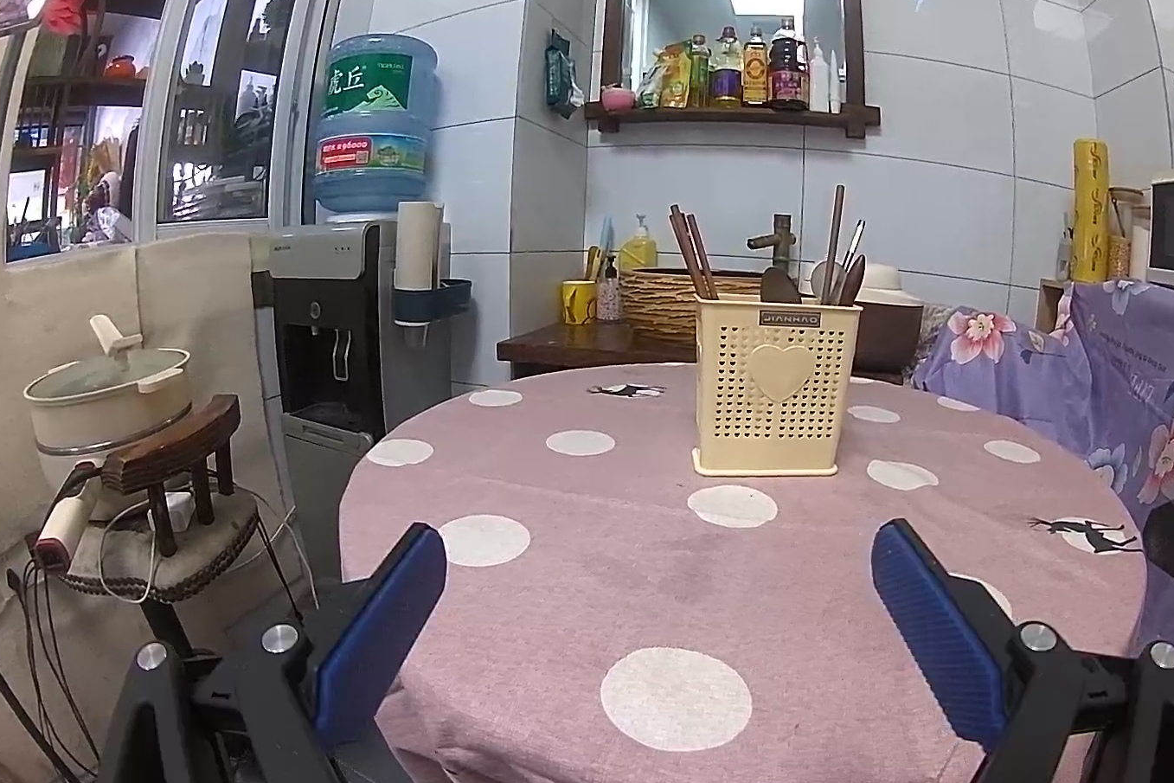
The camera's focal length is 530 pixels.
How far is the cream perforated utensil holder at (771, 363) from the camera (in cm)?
47.0
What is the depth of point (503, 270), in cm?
109.0
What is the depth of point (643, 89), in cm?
123.2
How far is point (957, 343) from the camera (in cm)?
85.5
